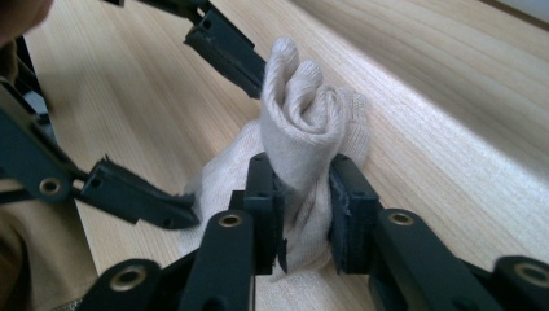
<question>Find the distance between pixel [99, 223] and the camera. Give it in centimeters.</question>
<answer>About 15.8 centimeters.</answer>
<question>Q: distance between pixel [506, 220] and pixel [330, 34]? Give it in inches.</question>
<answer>roughly 4.1 inches</answer>
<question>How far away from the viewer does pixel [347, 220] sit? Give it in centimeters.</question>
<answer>Around 6.8 centimeters.</answer>
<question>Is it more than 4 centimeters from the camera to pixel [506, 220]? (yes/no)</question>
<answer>Yes.</answer>
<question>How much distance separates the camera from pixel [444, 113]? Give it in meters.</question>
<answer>0.108 meters.</answer>
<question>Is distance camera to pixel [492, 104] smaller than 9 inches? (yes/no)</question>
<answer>Yes.</answer>
